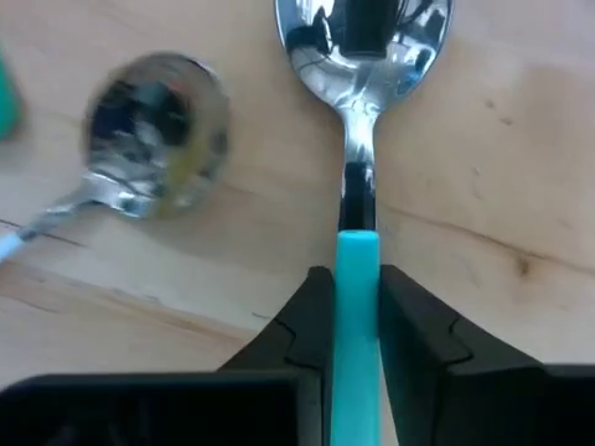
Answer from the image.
In camera coordinates, the surface at (51, 402) has a depth of 3.6 cm.
The nearer to the camera, of the surface at (60, 236) and the spoon located at (358, 148), is the spoon located at (358, 148).
The estimated distance from the spoon located at (358, 148) to the surface at (257, 122) is 2.8 cm.
Measured from the camera, the surface at (257, 122) is 10.5 cm away.
Relative to the camera, the surface at (493, 177) sits at a depth of 10.1 cm.
The z-distance from the camera to the surface at (166, 195) is 9.5 cm.
Along the camera's viewing axis, the surface at (104, 31) is 10.5 cm out.
The distance separating the surface at (104, 31) and the surface at (493, 177) is roughly 10.6 cm.
